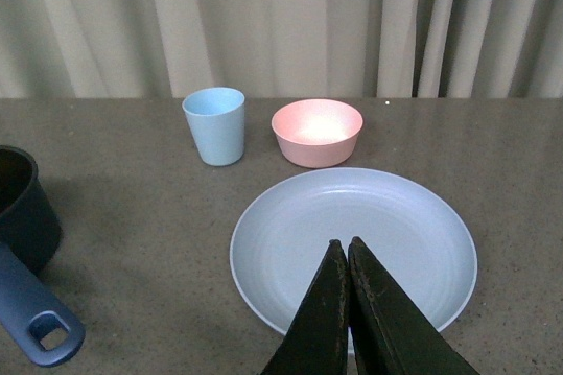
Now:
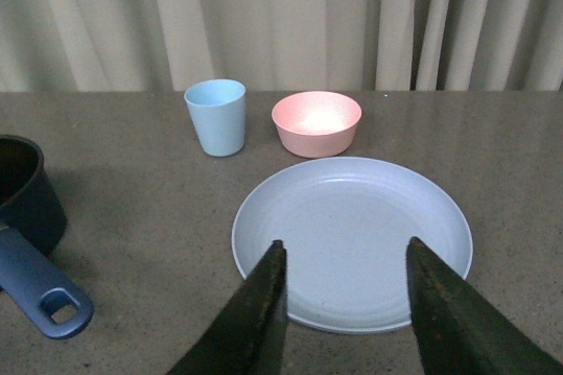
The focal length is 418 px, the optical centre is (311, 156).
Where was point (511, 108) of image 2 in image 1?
[514, 116]
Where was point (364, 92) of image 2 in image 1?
[365, 99]
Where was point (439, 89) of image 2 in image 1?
[441, 96]
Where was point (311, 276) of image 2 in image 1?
hidden
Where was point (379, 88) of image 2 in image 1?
[381, 95]
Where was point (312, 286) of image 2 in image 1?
hidden
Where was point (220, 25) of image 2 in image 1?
[220, 31]
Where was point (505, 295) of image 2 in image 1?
[510, 313]
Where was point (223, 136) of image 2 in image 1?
[221, 145]
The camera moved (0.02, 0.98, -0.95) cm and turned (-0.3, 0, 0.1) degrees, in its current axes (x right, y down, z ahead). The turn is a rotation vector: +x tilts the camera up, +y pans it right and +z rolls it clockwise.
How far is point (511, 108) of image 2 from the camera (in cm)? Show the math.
Same point in image 1: (514, 116)
Lens distortion: small
Without the rotation = (514, 116) rotated by (0.3, 0, -0.1) degrees = (514, 113)
Disparity in y = 113 − 108 = 5 px, too small to triangulate
Depth ≈ 65.9 cm
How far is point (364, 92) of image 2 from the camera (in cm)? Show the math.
Same point in image 1: (365, 99)
Lens distortion: small
Without the rotation = (365, 99) rotated by (0.3, 0, -0.1) degrees = (365, 97)
Disparity in y = 97 − 92 = 5 px, too small to triangulate
Depth ≈ 70.6 cm
